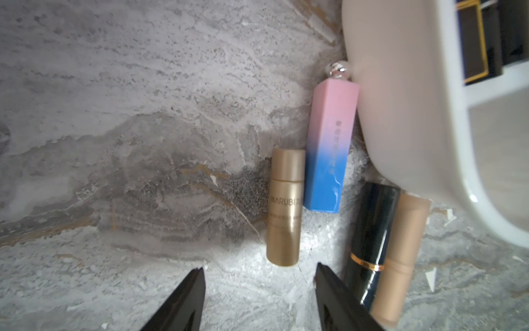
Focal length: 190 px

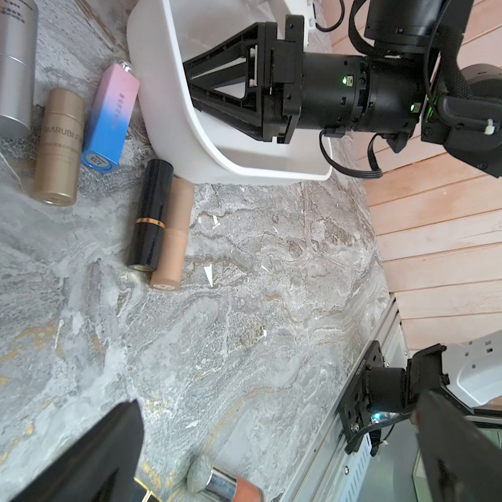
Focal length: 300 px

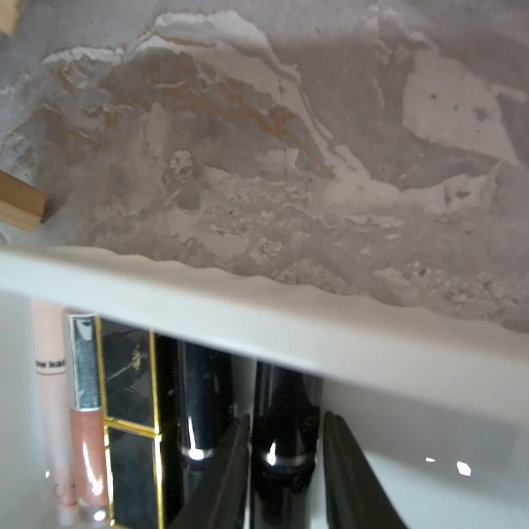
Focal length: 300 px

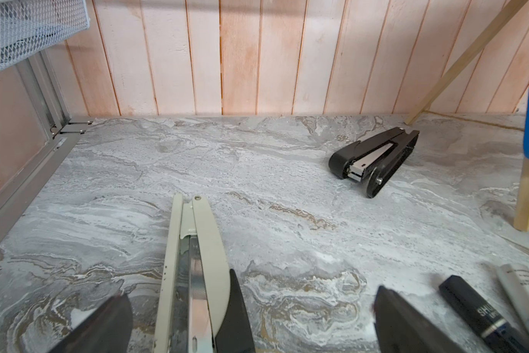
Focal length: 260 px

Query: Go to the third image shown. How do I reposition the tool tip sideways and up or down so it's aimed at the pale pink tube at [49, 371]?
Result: left by 96 millimetres; up by 3 millimetres
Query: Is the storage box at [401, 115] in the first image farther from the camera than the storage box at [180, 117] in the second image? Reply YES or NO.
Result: NO
